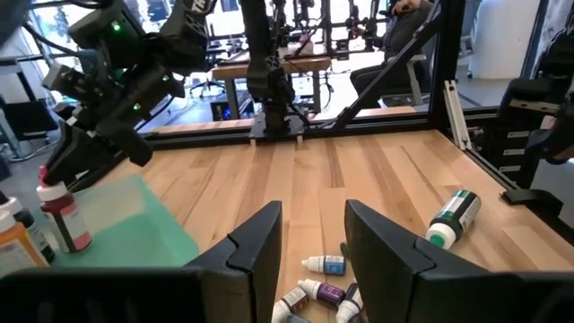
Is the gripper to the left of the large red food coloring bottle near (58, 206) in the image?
No.
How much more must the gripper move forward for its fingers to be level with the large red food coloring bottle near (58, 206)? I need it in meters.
0.224 m.
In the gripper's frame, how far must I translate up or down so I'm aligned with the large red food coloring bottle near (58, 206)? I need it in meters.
0.118 m down.
